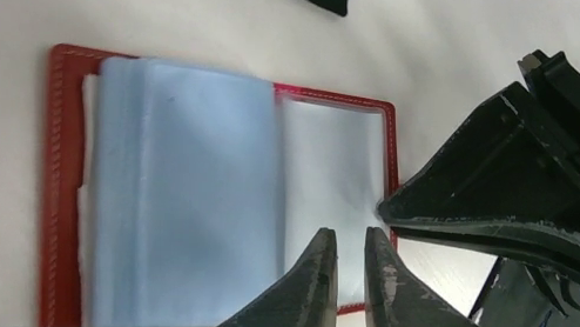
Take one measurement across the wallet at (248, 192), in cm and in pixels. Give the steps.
Real span ≈ 14.4 cm
Endpoints: (43, 186), (381, 197)
Span in pixels = √((381 − 43)² + (197 − 186)²) = 338 px
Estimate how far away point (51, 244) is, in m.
0.164
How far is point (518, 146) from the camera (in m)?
0.209
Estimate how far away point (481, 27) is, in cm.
33.7
